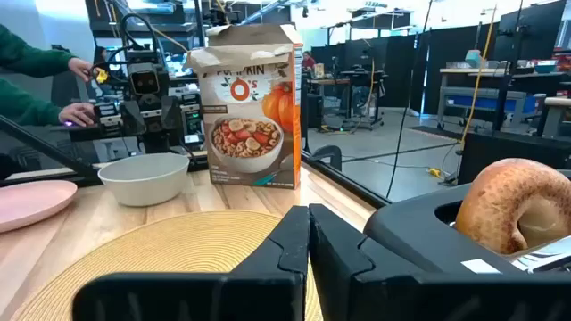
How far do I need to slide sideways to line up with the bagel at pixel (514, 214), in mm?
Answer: right 128 mm
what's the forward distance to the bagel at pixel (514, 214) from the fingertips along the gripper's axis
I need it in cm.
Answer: 5.4 cm
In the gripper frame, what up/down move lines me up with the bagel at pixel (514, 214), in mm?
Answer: down 33 mm
